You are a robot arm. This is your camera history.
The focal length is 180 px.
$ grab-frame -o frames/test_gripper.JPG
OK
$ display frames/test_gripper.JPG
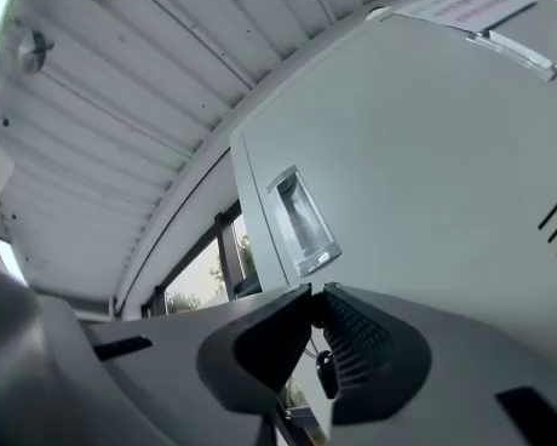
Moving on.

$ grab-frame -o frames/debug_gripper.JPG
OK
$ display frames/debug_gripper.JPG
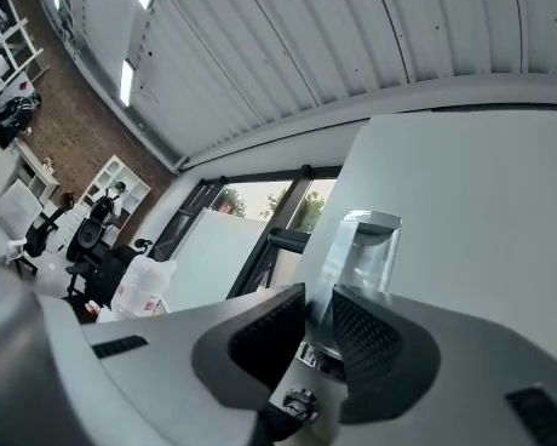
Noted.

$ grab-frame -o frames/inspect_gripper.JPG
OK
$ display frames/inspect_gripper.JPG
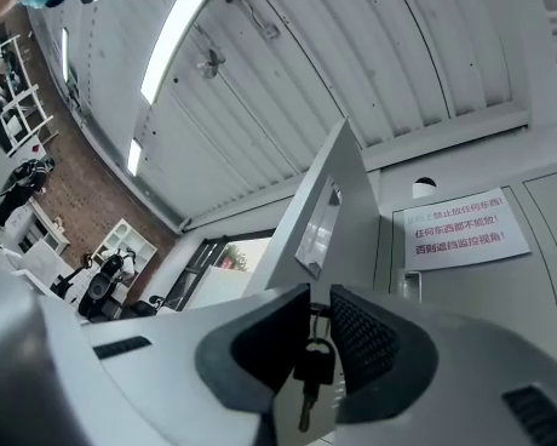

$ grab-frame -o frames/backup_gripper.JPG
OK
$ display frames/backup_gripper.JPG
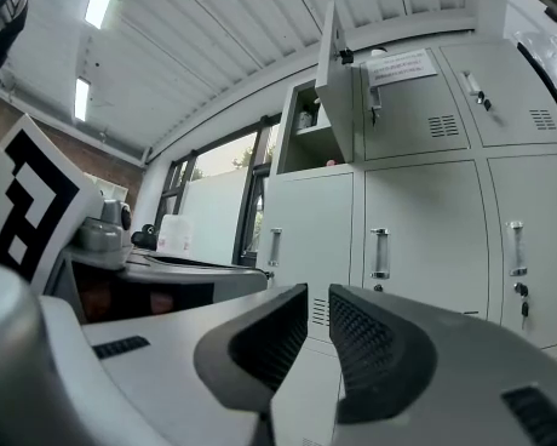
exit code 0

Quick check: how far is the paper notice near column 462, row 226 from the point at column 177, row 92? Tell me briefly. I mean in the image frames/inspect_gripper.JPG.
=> I'd say 250.2 cm.
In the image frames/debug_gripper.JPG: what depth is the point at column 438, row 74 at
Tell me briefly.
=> 61.0 cm from the camera.
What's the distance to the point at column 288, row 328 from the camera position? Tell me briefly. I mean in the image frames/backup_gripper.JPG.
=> Maybe 9.5 cm.
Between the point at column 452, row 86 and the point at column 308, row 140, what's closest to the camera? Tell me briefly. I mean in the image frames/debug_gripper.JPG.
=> It looks like the point at column 452, row 86 is nearer.
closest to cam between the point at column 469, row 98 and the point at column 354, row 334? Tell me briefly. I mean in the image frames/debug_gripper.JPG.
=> That would be the point at column 354, row 334.
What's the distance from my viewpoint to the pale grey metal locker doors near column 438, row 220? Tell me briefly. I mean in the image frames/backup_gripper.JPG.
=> 28.7 cm from the camera.
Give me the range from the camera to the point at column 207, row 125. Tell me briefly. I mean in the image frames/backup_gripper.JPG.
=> That's 230.2 cm.
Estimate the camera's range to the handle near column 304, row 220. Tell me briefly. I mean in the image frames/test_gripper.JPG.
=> Roughly 16.3 cm from the viewpoint.
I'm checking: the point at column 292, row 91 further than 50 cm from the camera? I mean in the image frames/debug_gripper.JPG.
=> Yep
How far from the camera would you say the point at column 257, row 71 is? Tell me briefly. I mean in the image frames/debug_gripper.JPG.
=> Looks like 128.4 cm.
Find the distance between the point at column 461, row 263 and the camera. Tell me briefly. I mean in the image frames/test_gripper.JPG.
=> Around 7.8 cm.
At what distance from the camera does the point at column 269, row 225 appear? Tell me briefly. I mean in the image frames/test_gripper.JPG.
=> Somewhere near 19.1 cm.
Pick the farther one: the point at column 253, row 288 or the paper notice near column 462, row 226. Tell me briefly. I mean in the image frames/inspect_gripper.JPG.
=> The paper notice near column 462, row 226 sits farther back.
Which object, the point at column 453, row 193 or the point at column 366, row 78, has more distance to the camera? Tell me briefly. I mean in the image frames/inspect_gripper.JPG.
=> The point at column 366, row 78 is further away.
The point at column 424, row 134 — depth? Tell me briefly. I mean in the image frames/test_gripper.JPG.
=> Estimated at 10.5 cm.
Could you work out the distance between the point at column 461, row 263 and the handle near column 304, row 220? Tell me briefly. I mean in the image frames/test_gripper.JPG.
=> About 12.5 cm.
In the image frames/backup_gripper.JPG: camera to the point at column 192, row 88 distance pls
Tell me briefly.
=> Its depth is about 197.1 cm.
